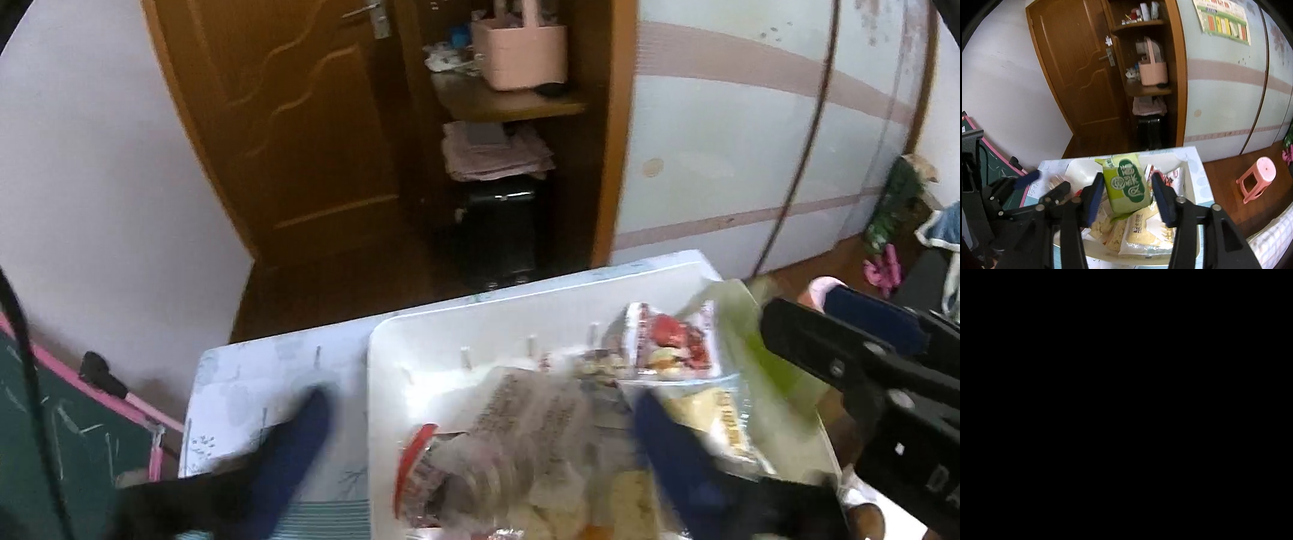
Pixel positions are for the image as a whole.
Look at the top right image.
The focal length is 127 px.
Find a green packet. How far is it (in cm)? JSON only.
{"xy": [1127, 184], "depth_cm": 10.9}
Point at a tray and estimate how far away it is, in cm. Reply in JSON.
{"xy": [1181, 163], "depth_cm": 29.4}
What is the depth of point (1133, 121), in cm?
141.6
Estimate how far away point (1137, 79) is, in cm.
91.7
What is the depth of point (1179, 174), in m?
0.28
